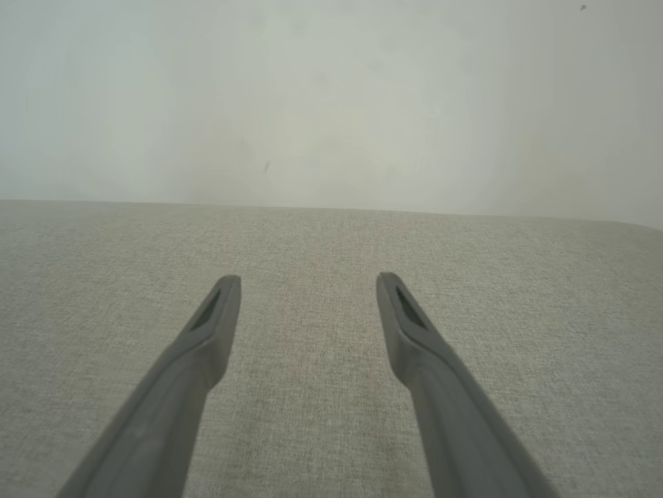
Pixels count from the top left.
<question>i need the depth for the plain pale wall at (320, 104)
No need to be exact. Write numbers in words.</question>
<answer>Four hundred fifty-eight millimetres</answer>
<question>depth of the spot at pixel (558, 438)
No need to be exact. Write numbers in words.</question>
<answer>One hundred thirty-six millimetres</answer>
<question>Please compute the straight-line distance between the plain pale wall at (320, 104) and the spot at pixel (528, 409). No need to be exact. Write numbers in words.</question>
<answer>Four hundred eighteen millimetres</answer>
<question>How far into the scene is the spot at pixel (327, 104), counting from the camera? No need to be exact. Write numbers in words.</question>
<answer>Four hundred fifty-nine millimetres</answer>
